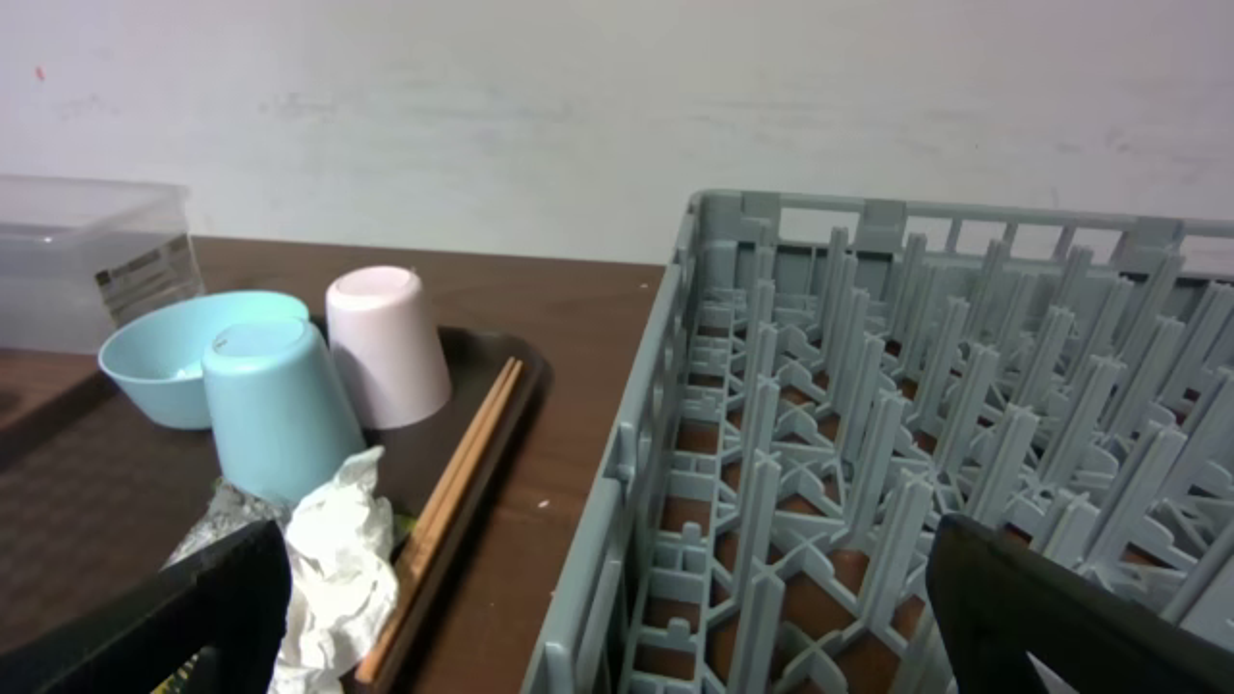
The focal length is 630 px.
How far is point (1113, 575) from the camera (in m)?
0.276
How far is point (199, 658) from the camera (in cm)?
7.8
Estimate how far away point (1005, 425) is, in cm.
27.2
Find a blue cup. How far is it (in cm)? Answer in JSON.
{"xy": [290, 436], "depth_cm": 31.2}
